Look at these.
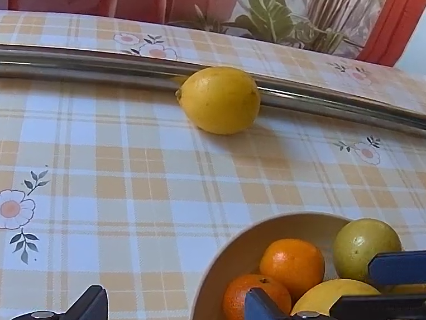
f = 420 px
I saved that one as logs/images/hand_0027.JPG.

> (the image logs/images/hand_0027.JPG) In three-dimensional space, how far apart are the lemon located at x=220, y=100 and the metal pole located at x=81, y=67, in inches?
4.7 in
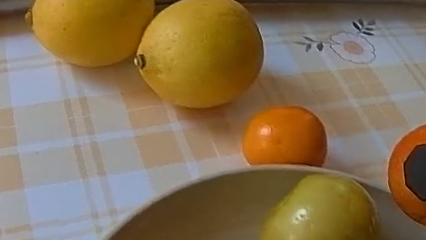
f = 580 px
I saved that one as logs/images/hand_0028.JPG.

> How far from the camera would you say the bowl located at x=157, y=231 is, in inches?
8.6 in
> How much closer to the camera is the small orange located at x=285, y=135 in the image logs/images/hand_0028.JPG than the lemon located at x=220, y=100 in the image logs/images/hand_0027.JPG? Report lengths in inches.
1.8 in
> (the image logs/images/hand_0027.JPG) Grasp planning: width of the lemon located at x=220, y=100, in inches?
2.5 in
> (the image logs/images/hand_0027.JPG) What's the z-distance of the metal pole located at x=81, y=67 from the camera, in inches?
12.9 in
